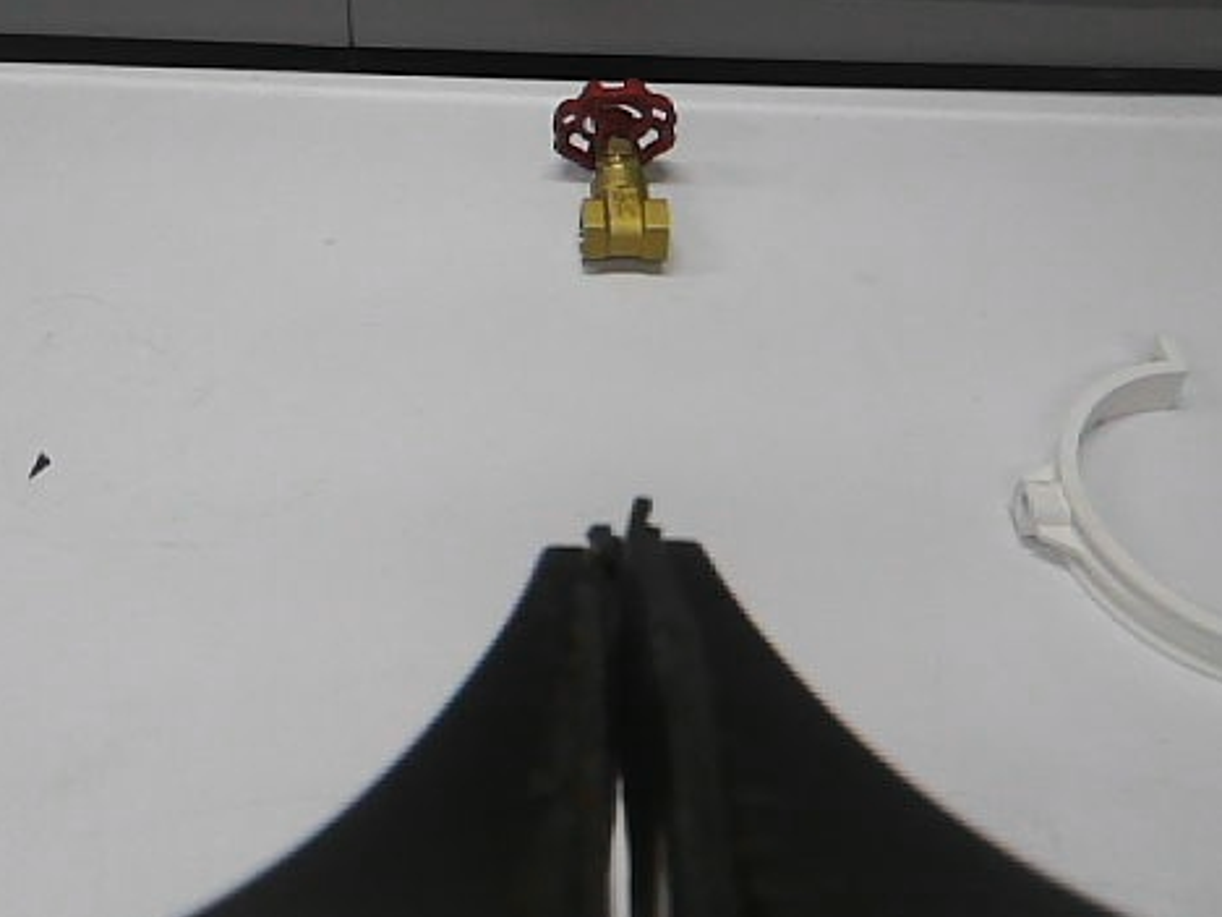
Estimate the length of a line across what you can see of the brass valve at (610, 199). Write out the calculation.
Physical span ≈ 7.4 cm
Edges: (608, 263), (616, 85)
Apparent span = √((616 - 608)² + (263 - 85)²) = 178 px
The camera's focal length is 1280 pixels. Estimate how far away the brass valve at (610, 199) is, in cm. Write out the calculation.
Distance = focal length · physical span / apparent span = 1280 · 7.4 / 178 = 53.2 cm
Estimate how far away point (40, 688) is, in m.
0.362
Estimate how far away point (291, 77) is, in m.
0.586
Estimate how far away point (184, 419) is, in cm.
43.6
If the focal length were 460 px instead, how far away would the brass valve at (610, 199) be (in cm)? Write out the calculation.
Distance = focal length · physical span / apparent span = 460 · 7.4 / 178 = 19.1 cm
